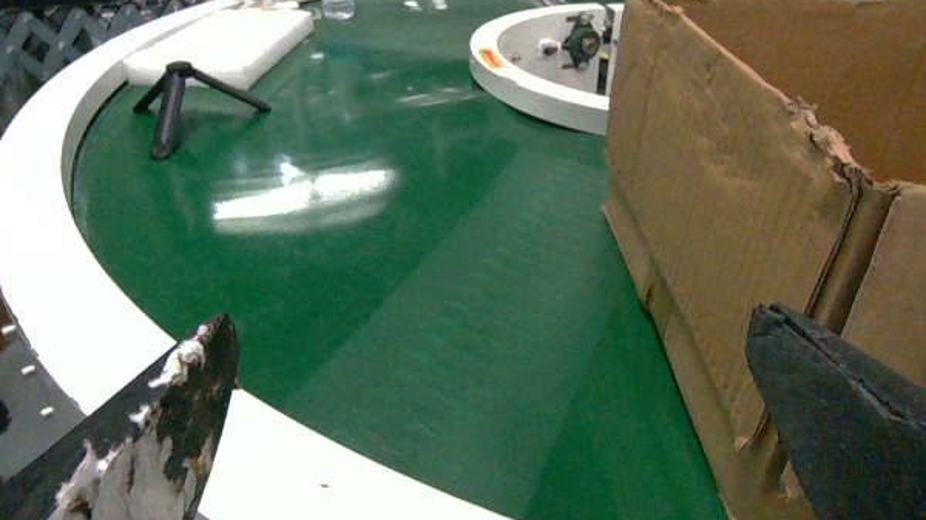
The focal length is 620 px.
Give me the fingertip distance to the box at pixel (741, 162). about 23.4 cm
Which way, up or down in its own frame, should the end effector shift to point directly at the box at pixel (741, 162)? down
